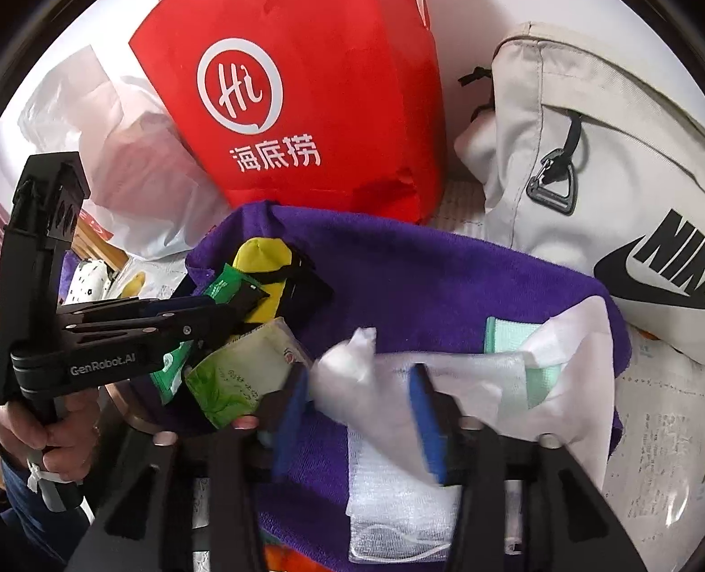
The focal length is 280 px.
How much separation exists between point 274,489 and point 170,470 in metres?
0.115

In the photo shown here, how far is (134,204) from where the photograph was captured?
0.759 feet

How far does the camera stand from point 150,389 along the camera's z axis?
170 millimetres

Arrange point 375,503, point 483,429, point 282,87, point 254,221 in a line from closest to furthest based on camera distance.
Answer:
point 483,429 < point 375,503 < point 282,87 < point 254,221

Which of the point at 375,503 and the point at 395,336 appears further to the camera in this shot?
the point at 395,336

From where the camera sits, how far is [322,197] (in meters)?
0.221

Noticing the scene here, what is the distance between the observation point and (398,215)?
0.207 metres

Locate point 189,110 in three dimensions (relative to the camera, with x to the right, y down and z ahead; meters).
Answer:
(-0.147, -0.160, 0.180)

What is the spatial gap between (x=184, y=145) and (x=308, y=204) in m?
0.219

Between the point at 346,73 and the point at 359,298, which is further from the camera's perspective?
the point at 359,298

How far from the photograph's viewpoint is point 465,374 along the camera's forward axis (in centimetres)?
11.8

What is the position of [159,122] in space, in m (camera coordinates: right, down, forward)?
(-0.258, -0.223, 0.255)

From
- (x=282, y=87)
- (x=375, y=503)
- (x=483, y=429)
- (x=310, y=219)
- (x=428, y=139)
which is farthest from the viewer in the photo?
(x=310, y=219)

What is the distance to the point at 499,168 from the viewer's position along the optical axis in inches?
6.31

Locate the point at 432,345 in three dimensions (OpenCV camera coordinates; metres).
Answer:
(0.051, 0.038, 0.170)

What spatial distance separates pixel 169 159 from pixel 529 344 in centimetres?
37.9

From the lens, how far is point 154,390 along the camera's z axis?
171 mm

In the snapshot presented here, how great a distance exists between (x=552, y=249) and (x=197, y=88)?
29.0 centimetres

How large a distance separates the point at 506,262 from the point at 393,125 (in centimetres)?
11.1

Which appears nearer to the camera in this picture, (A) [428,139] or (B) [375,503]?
(B) [375,503]

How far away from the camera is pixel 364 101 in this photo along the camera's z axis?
5.46 inches

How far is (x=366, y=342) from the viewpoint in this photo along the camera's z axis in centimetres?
13.4
